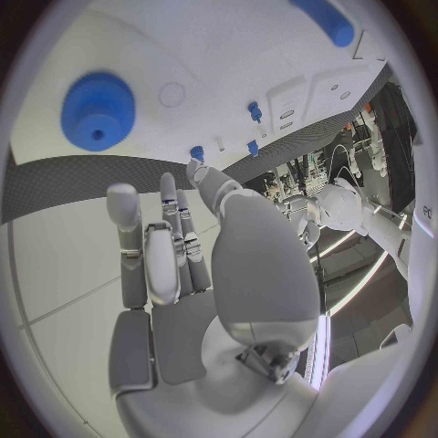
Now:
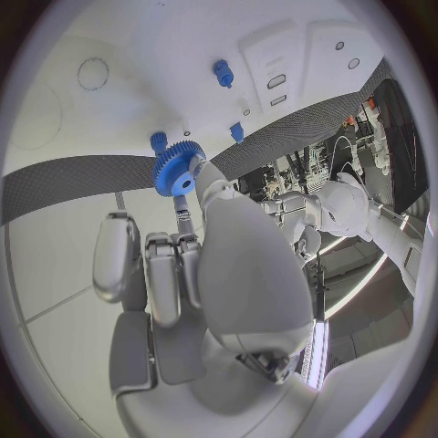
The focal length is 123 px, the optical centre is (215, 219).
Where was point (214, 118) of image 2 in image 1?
[239, 137]
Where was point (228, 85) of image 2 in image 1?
[258, 120]
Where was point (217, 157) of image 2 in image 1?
[232, 166]
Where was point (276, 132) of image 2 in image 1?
[281, 145]
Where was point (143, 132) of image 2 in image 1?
[185, 145]
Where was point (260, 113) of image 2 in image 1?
[272, 134]
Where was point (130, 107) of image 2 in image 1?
[187, 126]
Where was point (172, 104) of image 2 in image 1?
[214, 127]
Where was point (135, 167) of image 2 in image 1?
[168, 172]
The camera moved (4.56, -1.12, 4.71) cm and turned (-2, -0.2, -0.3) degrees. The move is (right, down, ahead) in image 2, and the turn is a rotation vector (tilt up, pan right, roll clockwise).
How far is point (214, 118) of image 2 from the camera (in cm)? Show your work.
Match in image 1: (239, 137)
Lens distortion: too large to triangulate
Estimated depth ≈ 15.1 cm
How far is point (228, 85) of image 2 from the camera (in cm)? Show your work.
Match in image 1: (258, 120)
Lens distortion: too large to triangulate
Estimated depth ≈ 8.2 cm
